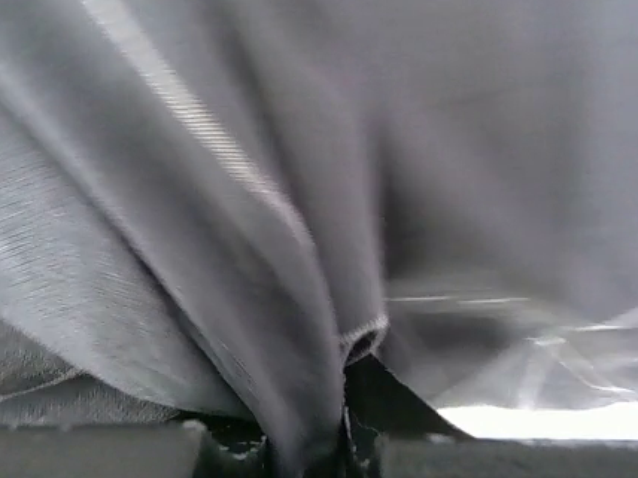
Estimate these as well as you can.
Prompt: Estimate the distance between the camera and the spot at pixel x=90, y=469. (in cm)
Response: about 3.3 centimeters

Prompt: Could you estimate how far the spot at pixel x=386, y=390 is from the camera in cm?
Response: about 9.1 centimeters

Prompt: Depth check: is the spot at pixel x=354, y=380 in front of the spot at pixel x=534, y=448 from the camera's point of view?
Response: nope

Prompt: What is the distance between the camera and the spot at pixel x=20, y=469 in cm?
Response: about 3.3 centimeters

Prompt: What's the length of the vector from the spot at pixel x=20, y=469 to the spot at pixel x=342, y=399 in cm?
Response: about 6.1 centimeters

